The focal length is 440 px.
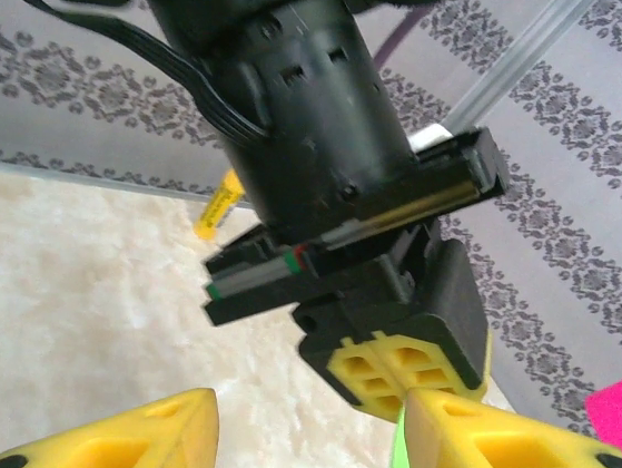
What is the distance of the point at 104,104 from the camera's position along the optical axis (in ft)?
1.57

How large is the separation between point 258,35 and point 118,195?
0.41m

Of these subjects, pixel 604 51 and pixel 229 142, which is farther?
pixel 604 51

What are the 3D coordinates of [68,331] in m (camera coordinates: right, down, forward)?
(-0.189, 0.076, 0.335)

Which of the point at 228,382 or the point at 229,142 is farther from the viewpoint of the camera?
the point at 228,382

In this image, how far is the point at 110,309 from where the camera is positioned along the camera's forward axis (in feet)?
1.22

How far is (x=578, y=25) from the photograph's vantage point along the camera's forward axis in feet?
2.19

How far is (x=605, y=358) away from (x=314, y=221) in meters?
0.66

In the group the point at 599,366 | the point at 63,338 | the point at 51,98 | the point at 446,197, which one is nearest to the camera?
the point at 446,197

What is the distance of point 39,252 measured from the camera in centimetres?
36.8

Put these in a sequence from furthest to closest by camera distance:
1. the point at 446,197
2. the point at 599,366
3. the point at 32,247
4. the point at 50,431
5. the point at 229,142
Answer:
the point at 599,366, the point at 32,247, the point at 50,431, the point at 229,142, the point at 446,197

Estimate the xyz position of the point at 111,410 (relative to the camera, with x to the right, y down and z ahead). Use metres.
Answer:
(-0.145, 0.128, 0.313)

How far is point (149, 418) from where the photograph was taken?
74 millimetres

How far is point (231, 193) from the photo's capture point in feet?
1.55

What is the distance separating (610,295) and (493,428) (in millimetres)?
673

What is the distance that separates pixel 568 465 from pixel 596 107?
2.399 feet

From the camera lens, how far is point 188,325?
407mm

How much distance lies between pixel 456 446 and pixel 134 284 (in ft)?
1.27

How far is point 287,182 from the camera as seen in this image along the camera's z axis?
0.414 ft

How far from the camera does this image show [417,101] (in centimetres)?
71.0

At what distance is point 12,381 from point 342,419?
290 millimetres

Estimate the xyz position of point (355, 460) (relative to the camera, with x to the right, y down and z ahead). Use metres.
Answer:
(0.042, 0.216, 0.410)

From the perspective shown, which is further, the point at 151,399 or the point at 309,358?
the point at 151,399
